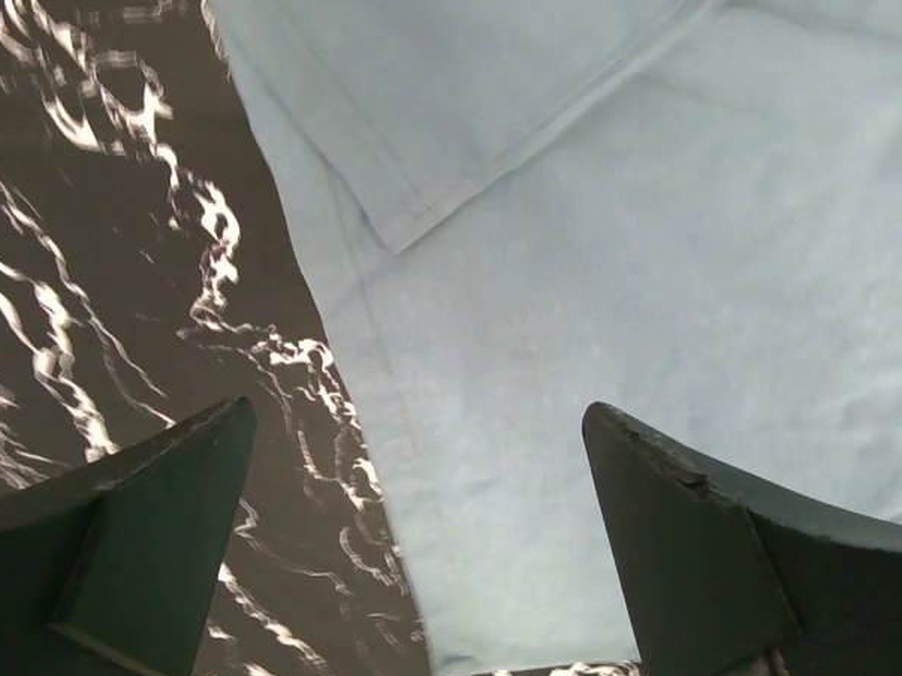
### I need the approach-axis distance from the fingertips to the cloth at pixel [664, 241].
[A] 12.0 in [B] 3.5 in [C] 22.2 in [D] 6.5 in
[B]

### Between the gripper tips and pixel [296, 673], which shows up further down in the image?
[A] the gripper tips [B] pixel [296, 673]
[B]

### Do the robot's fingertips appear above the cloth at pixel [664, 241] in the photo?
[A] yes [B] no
[B]

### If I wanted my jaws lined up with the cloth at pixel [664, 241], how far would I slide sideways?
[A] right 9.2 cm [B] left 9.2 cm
[A]

